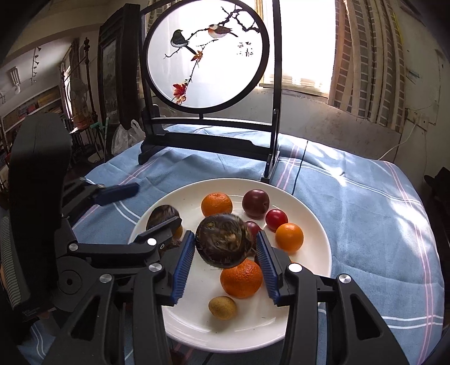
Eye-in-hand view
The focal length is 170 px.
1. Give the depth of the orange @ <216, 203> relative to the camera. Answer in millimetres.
240 mm.
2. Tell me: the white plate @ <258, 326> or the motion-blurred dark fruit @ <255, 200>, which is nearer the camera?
The white plate.
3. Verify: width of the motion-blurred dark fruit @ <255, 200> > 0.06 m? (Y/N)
N.
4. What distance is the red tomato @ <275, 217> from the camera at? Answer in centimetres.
23.0 cm.
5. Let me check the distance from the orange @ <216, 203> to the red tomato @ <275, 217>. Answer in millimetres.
84 mm.
